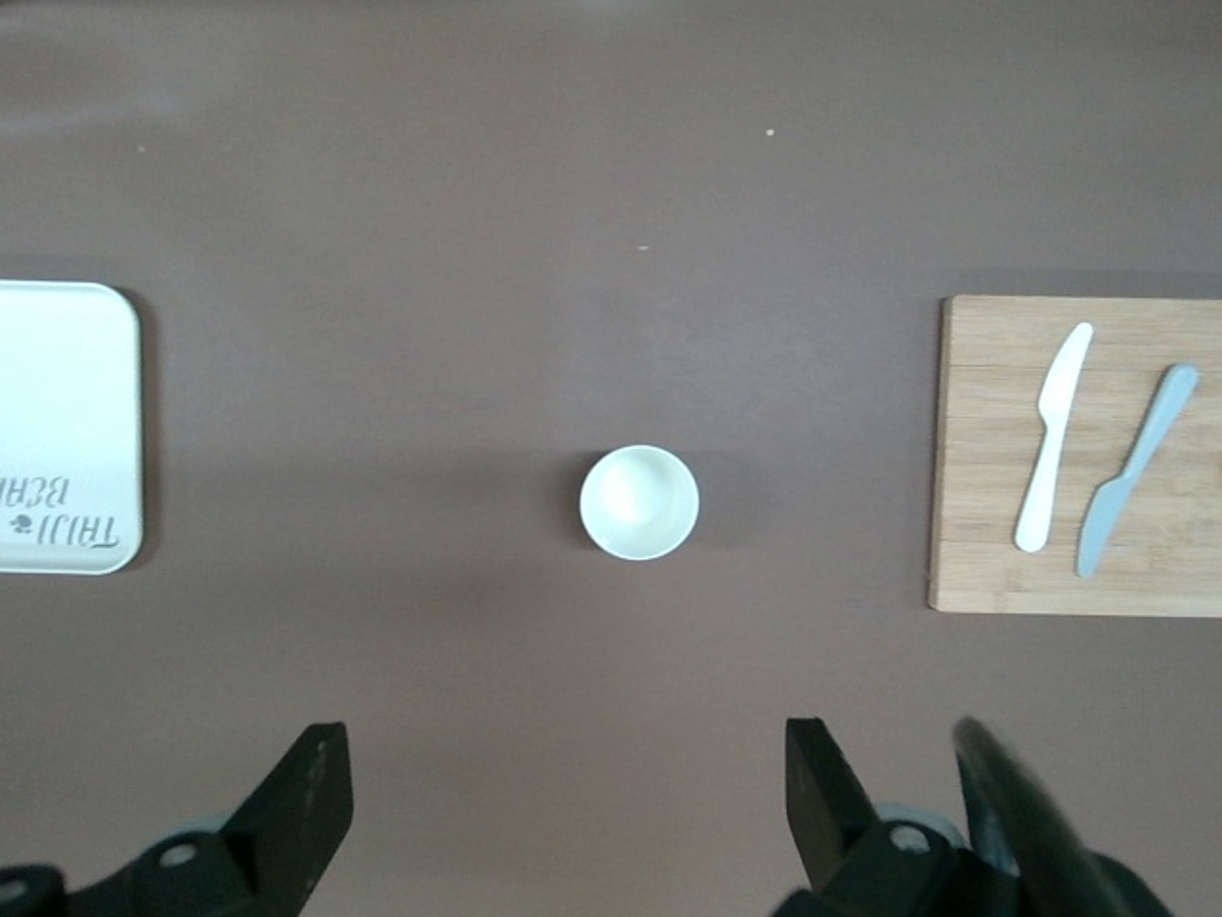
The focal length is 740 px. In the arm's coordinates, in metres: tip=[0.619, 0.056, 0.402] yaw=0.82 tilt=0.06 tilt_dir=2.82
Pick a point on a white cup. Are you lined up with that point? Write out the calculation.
White cup: pixel (638, 495)
Where the gripper would land: (609, 512)
Error right in the image ≈ 0.022 m
Error up in the image ≈ 0.011 m
Image right, in the arm's axes = (cos(yaw), sin(yaw)) = (cos(0.82), sin(0.82)) = (0.682, 0.731)
Image up, in the arm's axes = (-sin(yaw), cos(yaw)) = (-0.731, 0.682)
Move = error right × image right + error up × image up = 0.022 × (0.682, 0.731) + 0.011 × (-0.731, 0.682) = (0.007, 0.024) m
Target = tip + move = (0.619, 0.056) + (0.007, 0.024) = (0.626, 0.080) m
Distance to move = √(0.007² + 0.024²) = 0.025 m
Lined up (within 0.02 m)? 0.025 ≥ 0.02, so no
